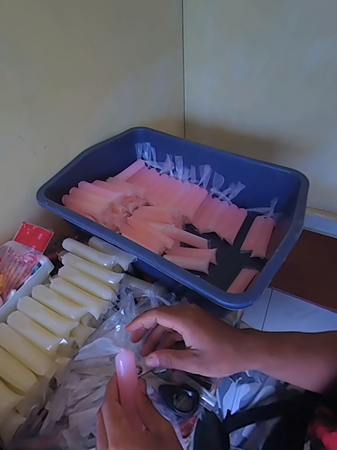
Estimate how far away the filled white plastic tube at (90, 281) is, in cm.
45.0
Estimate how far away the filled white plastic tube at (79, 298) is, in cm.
43.4
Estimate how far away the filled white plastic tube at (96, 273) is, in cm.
46.6
